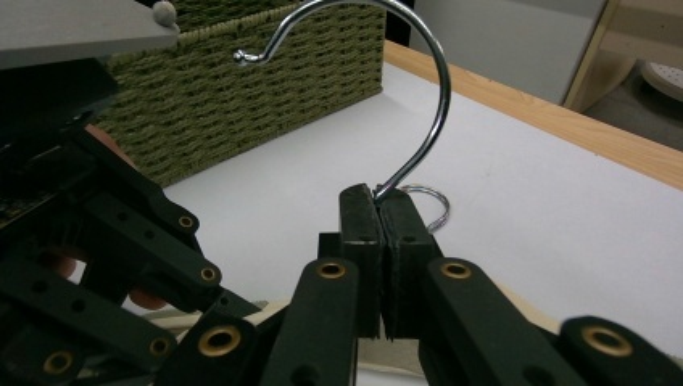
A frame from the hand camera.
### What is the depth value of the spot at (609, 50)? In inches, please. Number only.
44.7

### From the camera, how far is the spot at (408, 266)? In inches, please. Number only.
3.1

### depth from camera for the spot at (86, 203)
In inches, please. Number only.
4.5

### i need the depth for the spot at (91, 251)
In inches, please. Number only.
4.8

